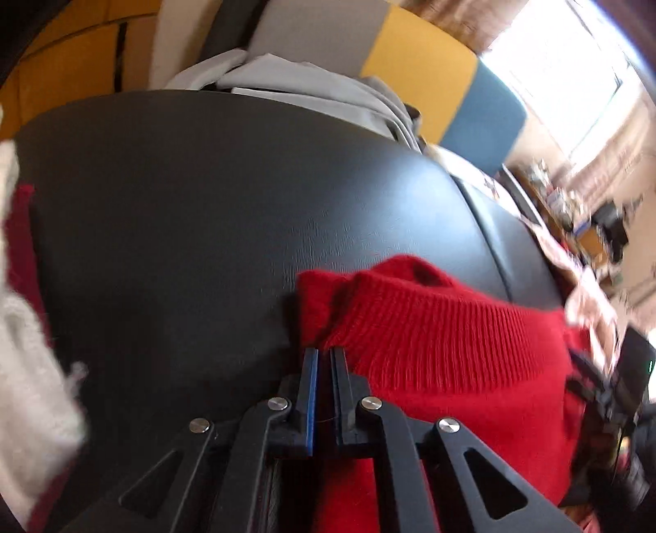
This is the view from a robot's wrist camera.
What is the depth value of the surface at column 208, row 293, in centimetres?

13.8 cm

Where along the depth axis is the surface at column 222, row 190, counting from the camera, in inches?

7.1 in

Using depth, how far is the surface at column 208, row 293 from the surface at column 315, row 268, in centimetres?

7.4 cm

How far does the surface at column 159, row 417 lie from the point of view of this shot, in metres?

0.093 m

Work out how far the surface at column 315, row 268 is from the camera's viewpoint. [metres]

0.175 m

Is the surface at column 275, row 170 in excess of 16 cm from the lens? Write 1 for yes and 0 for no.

1

